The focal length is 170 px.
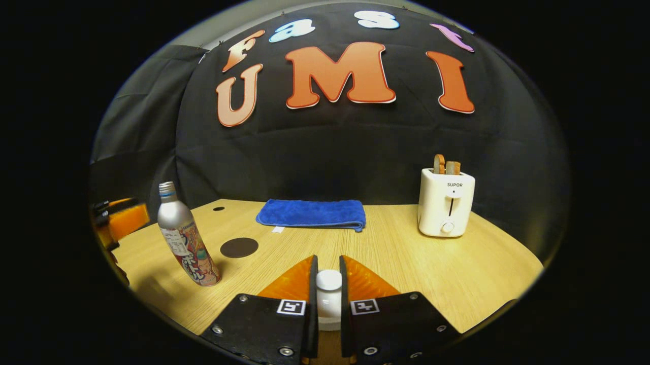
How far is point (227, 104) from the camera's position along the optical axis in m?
0.533

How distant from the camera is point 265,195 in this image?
0.644m

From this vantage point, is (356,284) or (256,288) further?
(256,288)

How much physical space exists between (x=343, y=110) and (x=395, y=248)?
0.457 metres

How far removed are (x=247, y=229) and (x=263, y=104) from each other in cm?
49.9

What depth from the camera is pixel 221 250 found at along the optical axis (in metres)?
0.301

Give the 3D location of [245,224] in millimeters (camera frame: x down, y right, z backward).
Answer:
(135, -255, -456)

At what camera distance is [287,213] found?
48.4 centimetres

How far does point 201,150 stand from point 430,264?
1036mm

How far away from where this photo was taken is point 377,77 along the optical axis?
378mm

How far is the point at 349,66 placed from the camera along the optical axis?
15.07 inches

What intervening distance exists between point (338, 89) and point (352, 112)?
0.322 feet

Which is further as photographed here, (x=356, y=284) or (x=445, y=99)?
(x=445, y=99)

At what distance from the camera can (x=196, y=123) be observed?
0.606m

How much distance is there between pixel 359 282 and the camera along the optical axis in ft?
0.313

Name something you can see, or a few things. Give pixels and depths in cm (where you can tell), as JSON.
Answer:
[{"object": "folded blue cloth", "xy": [311, 213], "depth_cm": 48.3}, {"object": "bottle", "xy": [187, 242]}, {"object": "white toaster", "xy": [445, 202], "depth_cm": 27.1}, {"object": "white teacup lid", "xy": [328, 280], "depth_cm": 10.4}]

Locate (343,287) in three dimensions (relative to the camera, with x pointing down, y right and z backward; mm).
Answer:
(77, 12, -89)

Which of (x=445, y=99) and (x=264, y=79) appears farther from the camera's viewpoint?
(x=264, y=79)
